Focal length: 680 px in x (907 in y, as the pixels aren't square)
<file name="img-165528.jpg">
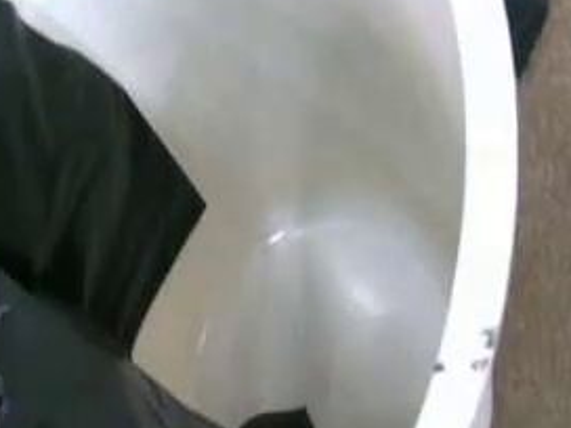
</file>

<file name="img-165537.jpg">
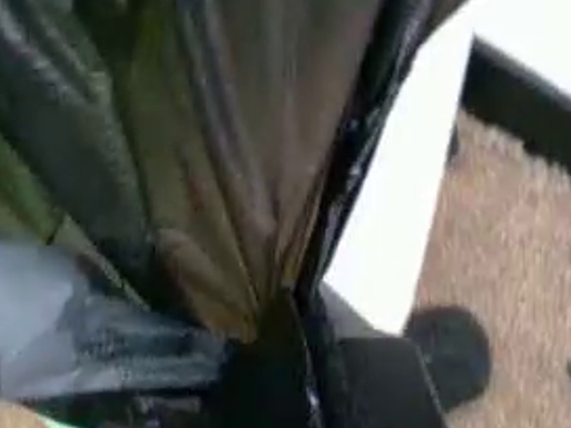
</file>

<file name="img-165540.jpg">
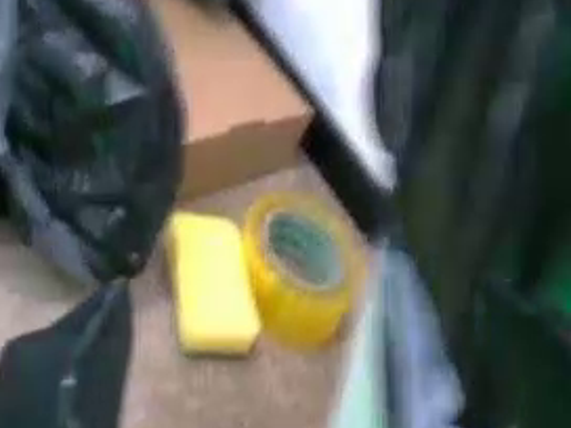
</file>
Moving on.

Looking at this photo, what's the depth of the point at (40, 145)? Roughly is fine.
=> 528 mm
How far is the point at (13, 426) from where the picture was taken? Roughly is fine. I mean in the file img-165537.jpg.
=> 424 mm
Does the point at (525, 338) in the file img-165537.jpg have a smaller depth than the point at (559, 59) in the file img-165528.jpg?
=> no
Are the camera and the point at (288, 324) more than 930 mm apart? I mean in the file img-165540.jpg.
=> no
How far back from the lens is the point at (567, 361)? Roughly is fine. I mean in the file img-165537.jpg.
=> 499 mm
